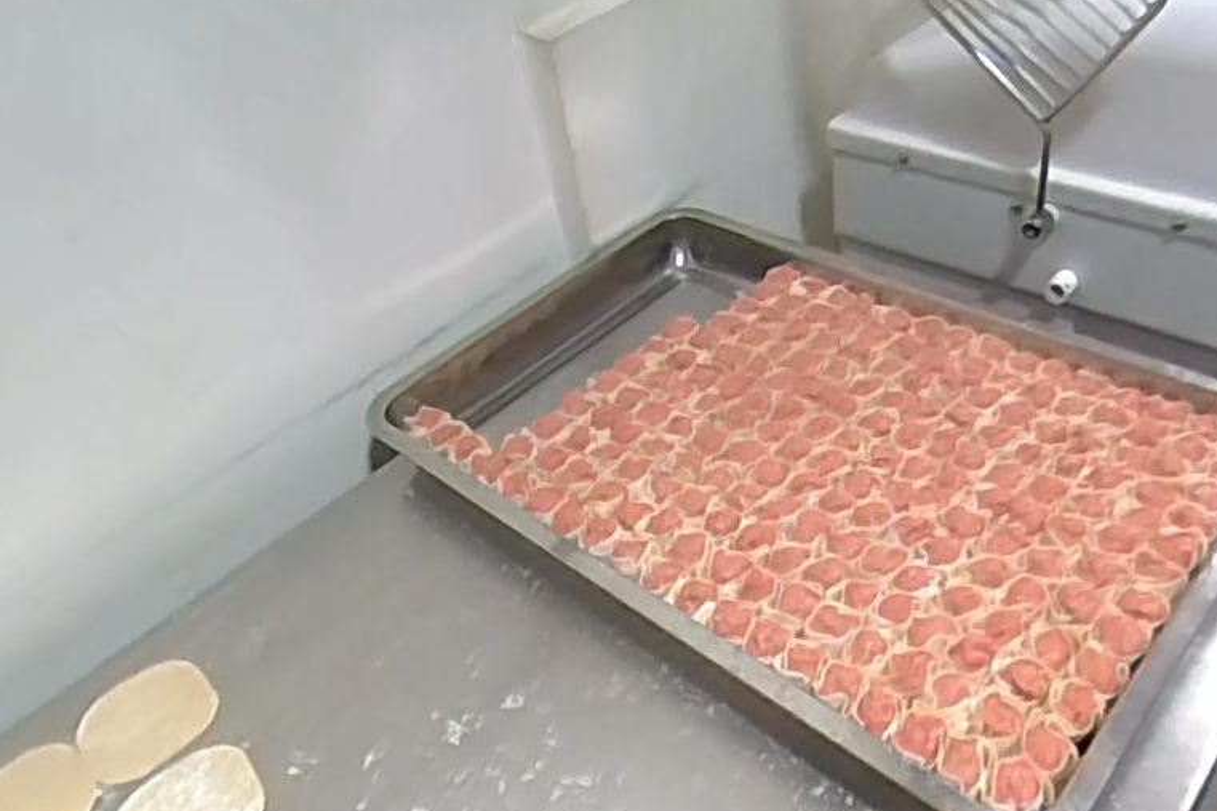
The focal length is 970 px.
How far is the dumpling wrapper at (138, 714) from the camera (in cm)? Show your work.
Edges: (84, 763), (208, 678)
Real size ≈ 9.9 cm
Apparent size = √((208 − 84)² + (763 − 678)²) = 150 px
Depth = focal length × real size / apparent size = 970 × 9.9 / 150 = 64.0 cm
